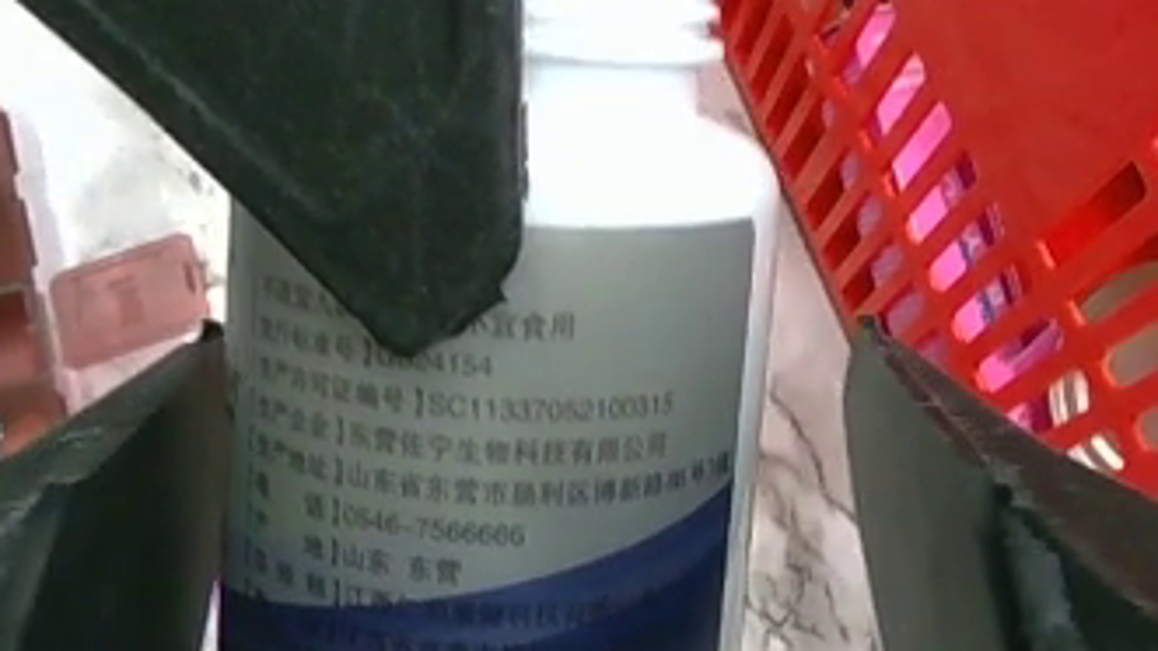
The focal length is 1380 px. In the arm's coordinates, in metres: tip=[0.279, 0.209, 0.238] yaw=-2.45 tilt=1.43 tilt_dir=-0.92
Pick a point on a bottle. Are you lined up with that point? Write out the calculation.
Bottle: pixel (488, 537)
Where the gripper would land if lowered straight down: (537, 377)
Error right in the picture ≈ -0.010 m
Error up in the picture ≈ -0.028 m
Picture right, in the arm's axes = (cos(yaw), sin(yaw)) = (cos(-2.45), sin(-2.45)) = (-0.770, -0.638)
Picture up, in the arm's axes = (-sin(yaw), cos(yaw)) = (0.638, -0.770)
Move = error right * picture right + error up * picture up = -0.010 * (-0.770, -0.638) + (-0.028) * (0.638, -0.770) = (-0.010, 0.028) m
Target = tip + move = (0.279, 0.209) + (-0.010, 0.028) = (0.269, 0.237) m
Distance to move = sqrt((-0.010)^2 + 0.028^2) = 0.030 m
Lined up (within 0.02 m)? 0.030 >= 0.02, so no
